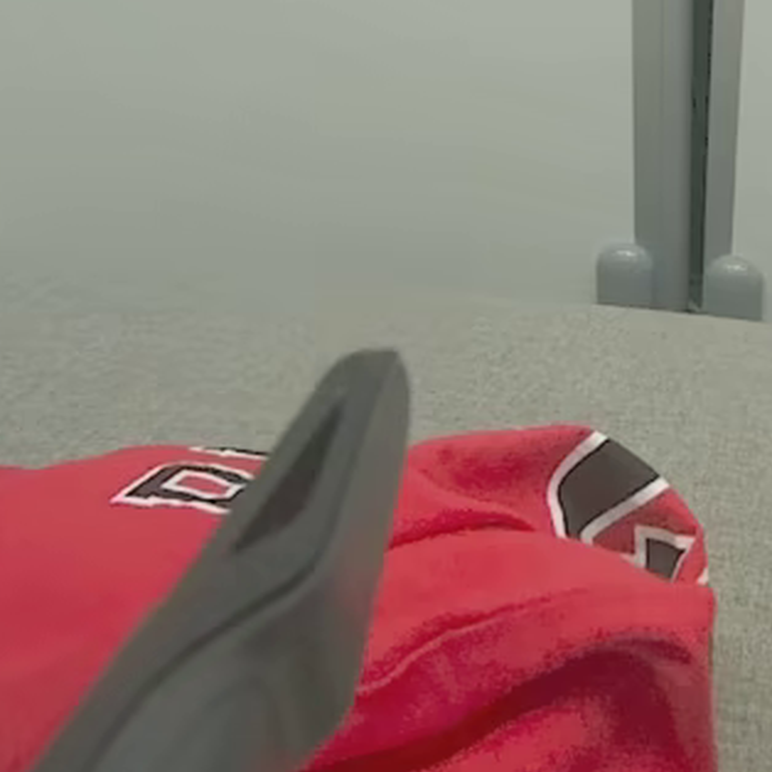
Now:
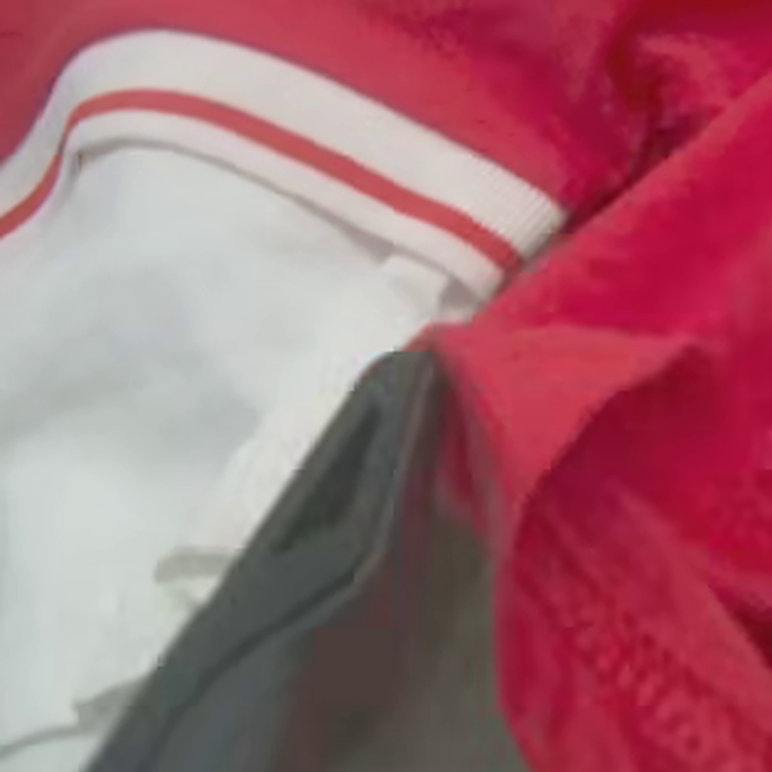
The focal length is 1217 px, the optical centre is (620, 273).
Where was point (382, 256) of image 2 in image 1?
out of view
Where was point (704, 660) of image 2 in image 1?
out of view
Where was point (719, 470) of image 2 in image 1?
out of view
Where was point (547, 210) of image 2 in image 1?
out of view
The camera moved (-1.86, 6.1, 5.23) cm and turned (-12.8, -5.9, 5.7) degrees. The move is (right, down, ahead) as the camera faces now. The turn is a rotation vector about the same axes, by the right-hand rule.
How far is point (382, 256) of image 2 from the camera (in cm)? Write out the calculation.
In image 1: out of view, so can't triangulate
Depth ≈ 15.5 cm
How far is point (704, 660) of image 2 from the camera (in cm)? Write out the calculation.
In image 1: out of view, so can't triangulate
Depth ≈ 11.2 cm
